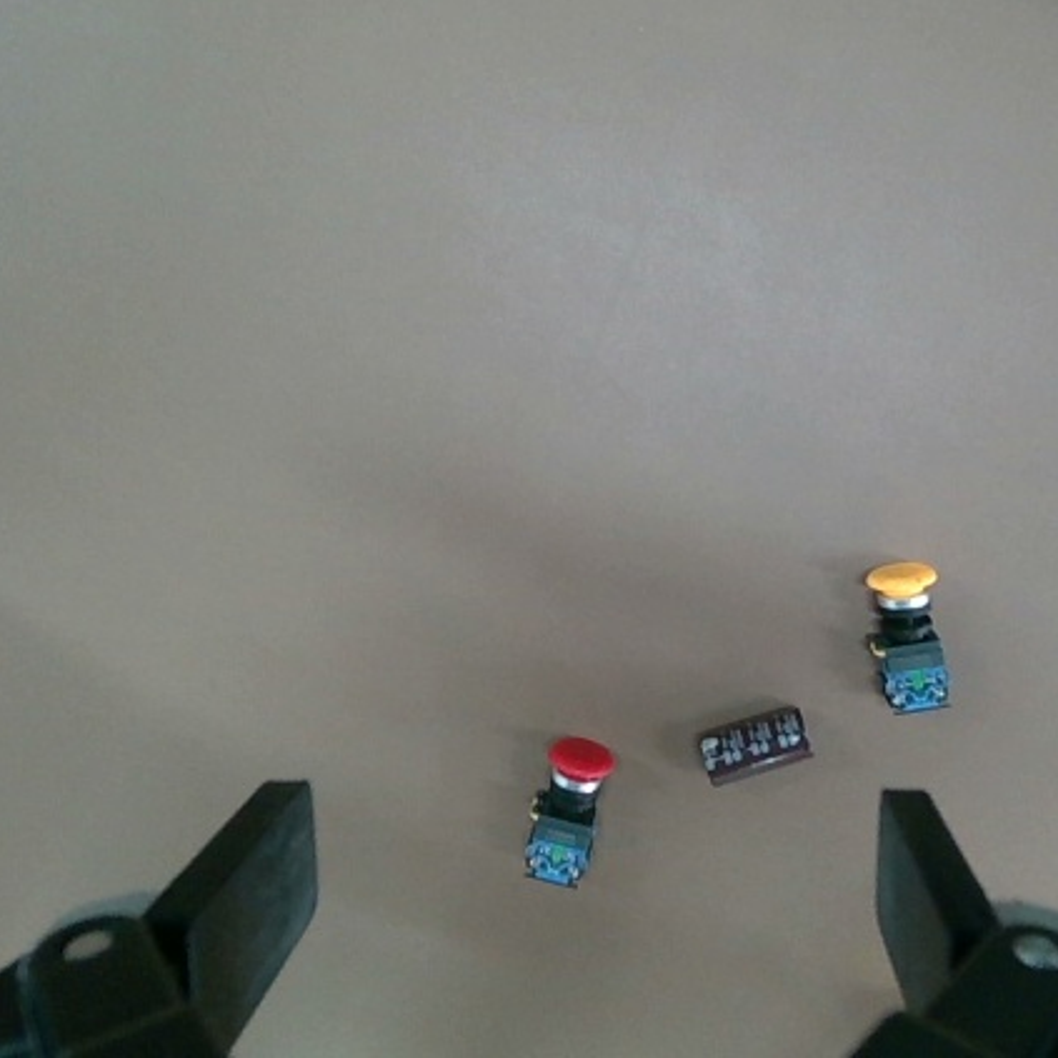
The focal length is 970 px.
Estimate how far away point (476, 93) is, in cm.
54.7
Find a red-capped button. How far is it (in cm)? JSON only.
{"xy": [581, 759], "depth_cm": 55.6}
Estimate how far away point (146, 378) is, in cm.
56.5
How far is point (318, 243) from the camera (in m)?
0.556
